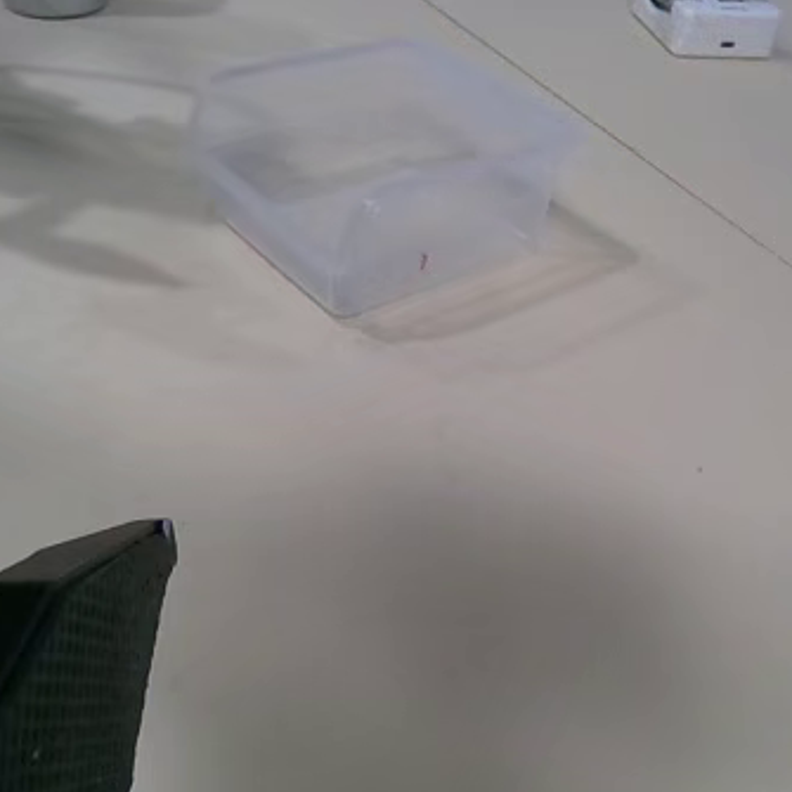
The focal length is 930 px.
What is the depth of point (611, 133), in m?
0.412
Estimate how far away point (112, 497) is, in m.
0.234
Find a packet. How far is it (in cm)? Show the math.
Pixel: (703, 10)
Edges: (634, 10), (778, 18)
Apparent size = √((778 - 634)² + (18 - 10)²) = 144 px
True size ≈ 7.7 cm
Distance from the camera = focal length × true size / apparent size = 930 × 7.7 / 144 = 49.7 cm
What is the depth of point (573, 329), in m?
0.304
